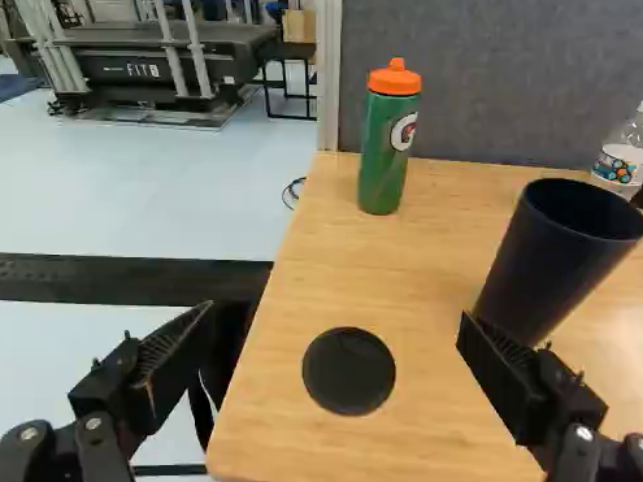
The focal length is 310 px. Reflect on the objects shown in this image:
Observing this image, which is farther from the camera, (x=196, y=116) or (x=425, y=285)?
(x=196, y=116)

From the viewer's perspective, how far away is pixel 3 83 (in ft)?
12.311

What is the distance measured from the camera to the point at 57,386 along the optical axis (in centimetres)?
101.0

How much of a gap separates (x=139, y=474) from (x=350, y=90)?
1.077 metres

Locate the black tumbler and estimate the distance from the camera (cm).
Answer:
(548, 264), 23.8 cm

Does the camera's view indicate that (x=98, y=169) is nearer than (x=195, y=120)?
Yes

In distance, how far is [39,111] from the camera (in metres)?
3.220

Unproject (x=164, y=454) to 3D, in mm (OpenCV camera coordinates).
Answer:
(-427, 580, 844)

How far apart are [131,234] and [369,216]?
1549 millimetres

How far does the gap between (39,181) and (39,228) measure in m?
0.621

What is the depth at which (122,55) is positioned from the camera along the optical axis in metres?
2.499

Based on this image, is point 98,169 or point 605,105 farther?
point 98,169

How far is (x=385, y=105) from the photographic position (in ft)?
1.317

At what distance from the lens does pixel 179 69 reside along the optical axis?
2.446 meters

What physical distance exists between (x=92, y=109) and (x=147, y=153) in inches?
49.76

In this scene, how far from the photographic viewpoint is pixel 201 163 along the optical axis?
2.280 m

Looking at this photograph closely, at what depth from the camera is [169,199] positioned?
1.907 m

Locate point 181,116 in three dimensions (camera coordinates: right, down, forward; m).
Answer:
(-1.295, -1.152, 2.926)
